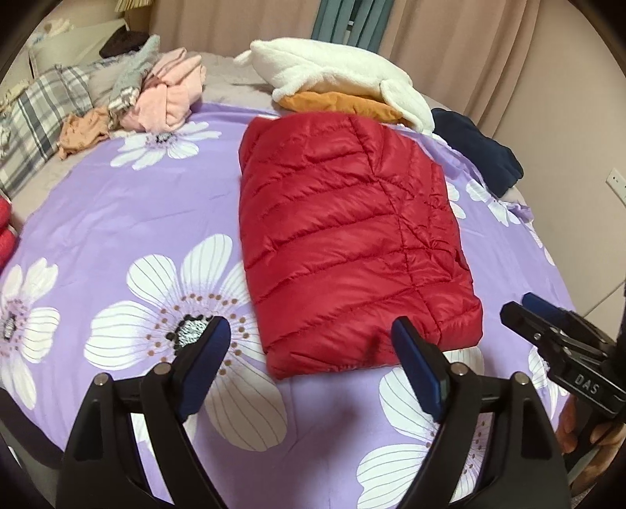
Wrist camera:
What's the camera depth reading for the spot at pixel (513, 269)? 13.3 inches.
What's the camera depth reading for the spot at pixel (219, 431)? 5.7 inches.
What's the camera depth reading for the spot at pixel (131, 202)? 10.7 inches.
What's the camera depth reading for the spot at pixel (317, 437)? 6.2 inches.
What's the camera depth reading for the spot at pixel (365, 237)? 6.6 inches.
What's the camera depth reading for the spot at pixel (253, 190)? 8.5 inches.
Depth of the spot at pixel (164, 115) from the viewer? 15.0 inches.
